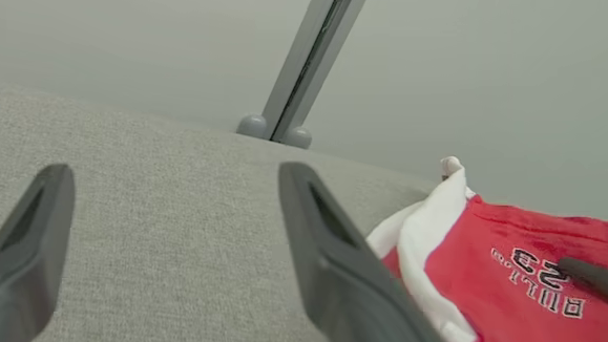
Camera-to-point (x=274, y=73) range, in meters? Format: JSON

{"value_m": 0.744}

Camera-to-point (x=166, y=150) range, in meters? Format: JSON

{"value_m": 0.347}

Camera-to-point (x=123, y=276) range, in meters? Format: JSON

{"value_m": 0.230}

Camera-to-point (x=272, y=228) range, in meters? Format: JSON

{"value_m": 0.313}

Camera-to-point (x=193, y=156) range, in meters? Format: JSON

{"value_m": 0.354}

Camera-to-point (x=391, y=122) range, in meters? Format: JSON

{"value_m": 0.839}

